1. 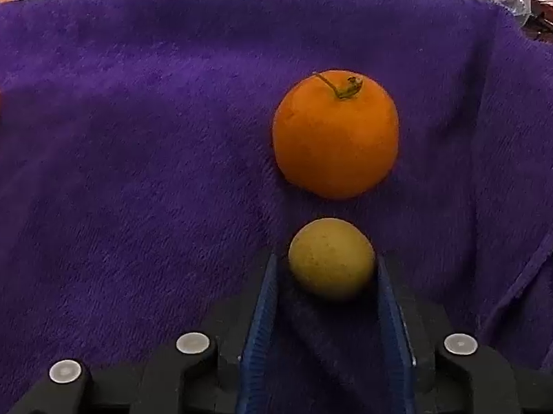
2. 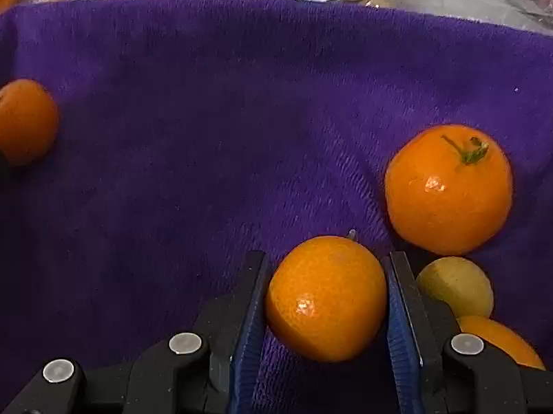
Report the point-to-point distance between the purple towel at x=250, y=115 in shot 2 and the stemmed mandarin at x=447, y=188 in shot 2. 9.4 cm
